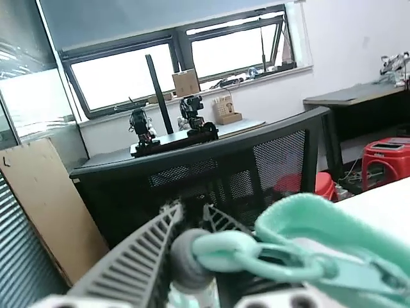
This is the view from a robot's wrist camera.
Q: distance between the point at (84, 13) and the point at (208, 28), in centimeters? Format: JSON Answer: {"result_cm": 89.1}
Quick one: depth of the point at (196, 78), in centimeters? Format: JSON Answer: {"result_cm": 219.8}
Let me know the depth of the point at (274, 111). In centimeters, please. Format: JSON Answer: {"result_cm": 235.2}
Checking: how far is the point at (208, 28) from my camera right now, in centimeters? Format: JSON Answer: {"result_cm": 225.8}
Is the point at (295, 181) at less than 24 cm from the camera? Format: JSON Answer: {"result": false}
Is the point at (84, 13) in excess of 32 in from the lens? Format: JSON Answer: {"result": true}
